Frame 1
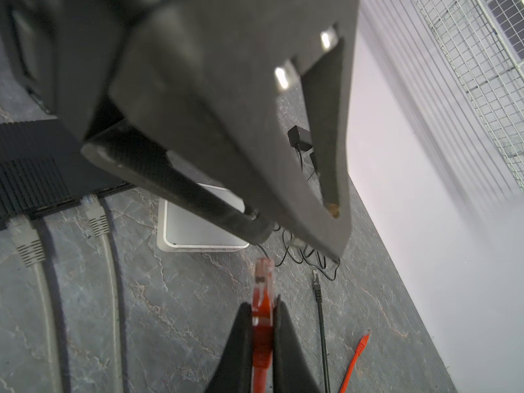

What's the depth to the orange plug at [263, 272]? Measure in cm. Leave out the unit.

9.2

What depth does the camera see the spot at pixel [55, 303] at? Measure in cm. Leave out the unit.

16.7

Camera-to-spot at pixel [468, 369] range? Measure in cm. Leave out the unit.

56.3

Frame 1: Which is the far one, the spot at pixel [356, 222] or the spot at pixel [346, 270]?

spot at pixel [356, 222]

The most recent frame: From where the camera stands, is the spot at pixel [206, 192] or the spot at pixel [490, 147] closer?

spot at pixel [206, 192]

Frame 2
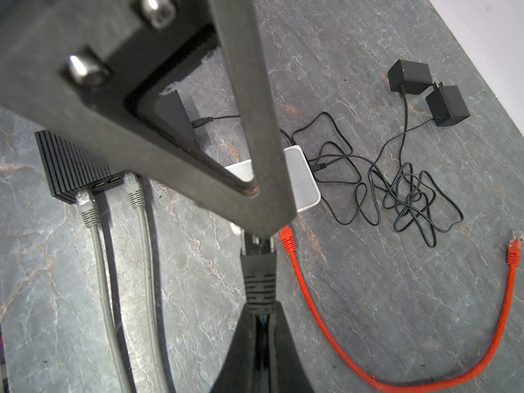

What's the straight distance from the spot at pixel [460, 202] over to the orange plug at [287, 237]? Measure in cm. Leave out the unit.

25.6

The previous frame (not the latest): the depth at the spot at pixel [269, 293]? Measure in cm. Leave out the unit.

8.7

